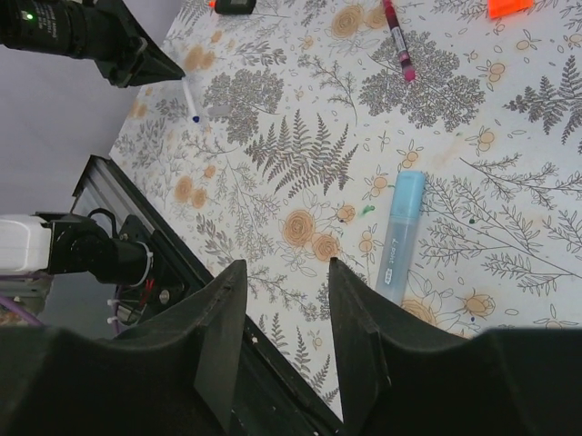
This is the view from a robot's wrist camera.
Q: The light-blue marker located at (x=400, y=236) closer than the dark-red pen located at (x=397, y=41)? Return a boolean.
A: True
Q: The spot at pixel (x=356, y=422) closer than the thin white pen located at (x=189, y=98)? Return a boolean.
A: True
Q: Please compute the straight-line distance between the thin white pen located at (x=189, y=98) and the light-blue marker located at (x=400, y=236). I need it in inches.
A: Best guess: 15.3in.
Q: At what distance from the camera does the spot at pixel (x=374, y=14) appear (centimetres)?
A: 37.5cm from the camera.
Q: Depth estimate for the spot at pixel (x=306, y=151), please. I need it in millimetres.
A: Roughly 393mm from the viewpoint.
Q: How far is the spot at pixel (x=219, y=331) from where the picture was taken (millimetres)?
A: Roughly 90mm.
